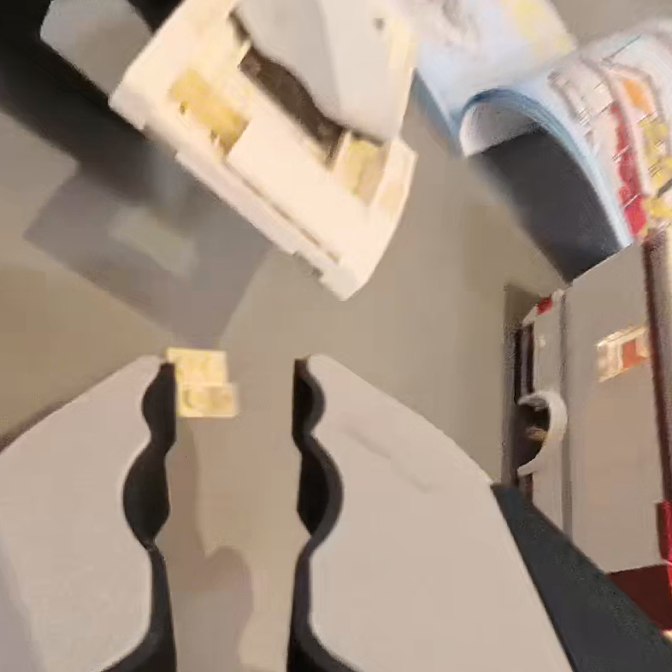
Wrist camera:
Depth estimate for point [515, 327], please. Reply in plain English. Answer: Looking through the camera, point [515, 327] is about 296 mm away.
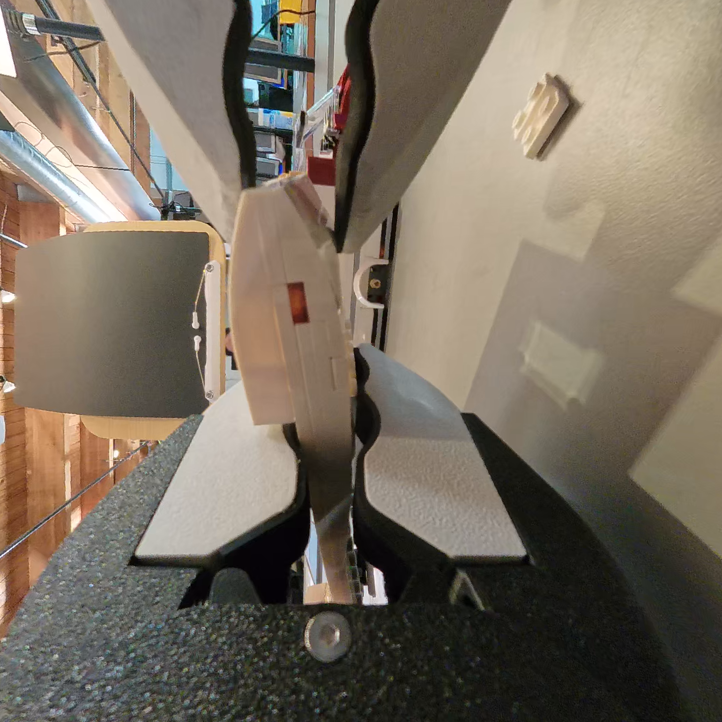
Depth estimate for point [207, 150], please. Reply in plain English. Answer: Looking through the camera, point [207, 150] is about 73 mm away.
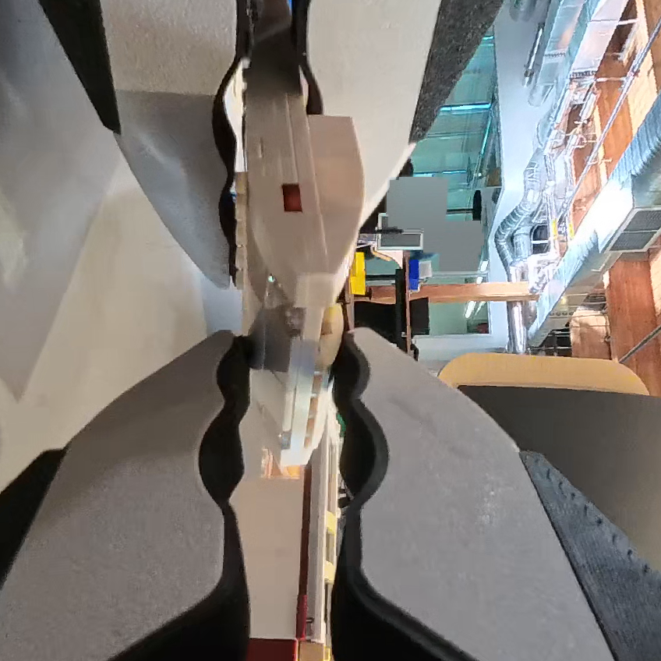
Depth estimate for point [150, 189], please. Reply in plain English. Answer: Looking through the camera, point [150, 189] is about 152 mm away.
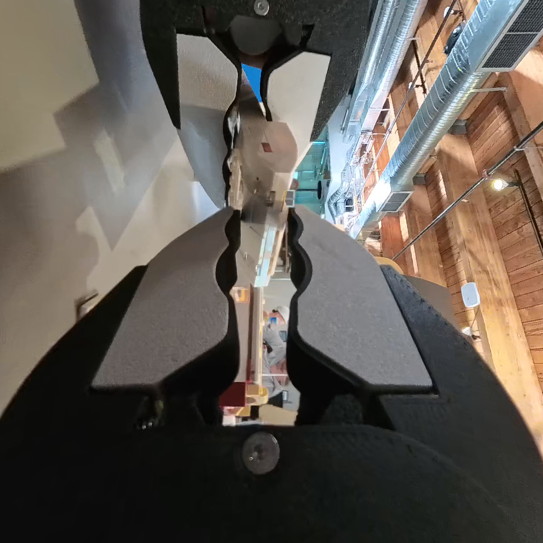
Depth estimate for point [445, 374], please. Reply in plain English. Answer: Looking through the camera, point [445, 374] is about 69 mm away.
